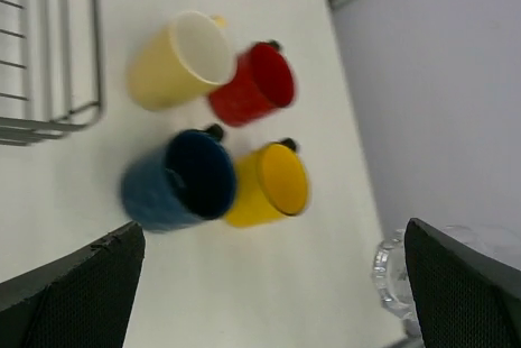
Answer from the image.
Which one's nearer, the yellow mug at 163,72 or the red mug at 258,102?
the yellow mug

Do you know how wide the yellow mug at 163,72 is?
7.5 cm

Estimate the red mug at 258,102's real width, not how big it looks in the image.
7.6 cm

What size is the yellow mug at 163,72 along its longest edge?
11.2 cm

please estimate depth for the blue mug at 168,194
38.3 cm

Report the longest visible dimension of the red mug at 258,102.
11.3 cm

